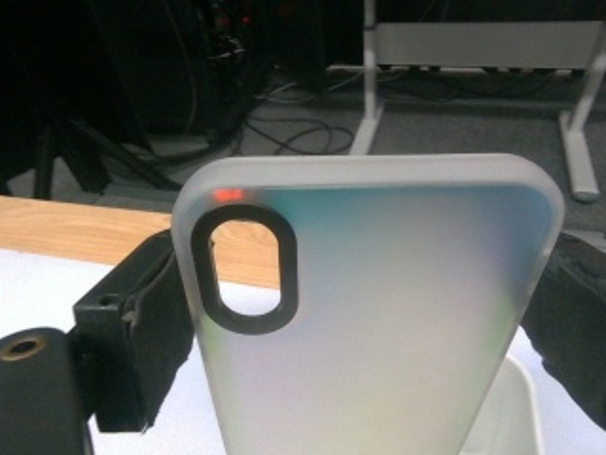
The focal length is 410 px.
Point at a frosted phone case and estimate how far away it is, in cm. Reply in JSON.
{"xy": [370, 313], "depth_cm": 8.1}
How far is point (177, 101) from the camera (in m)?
1.482
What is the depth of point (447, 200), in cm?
6.8
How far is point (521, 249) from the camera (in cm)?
7.4
